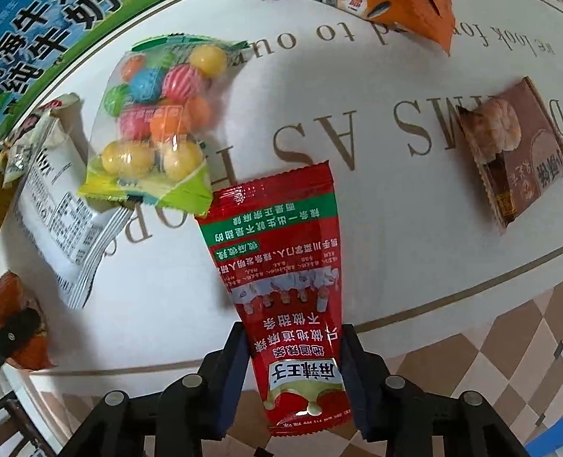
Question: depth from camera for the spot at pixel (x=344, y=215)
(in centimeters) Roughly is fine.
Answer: 11 cm

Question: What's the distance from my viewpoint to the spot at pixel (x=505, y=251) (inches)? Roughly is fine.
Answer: 4 in

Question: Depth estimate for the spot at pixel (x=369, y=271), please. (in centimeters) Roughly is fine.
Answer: 11 cm

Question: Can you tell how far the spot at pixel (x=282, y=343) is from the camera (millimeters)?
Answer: 99 mm

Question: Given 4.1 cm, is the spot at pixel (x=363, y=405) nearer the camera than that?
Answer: No

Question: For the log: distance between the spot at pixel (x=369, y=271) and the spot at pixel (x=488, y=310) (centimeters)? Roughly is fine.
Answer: 7 cm

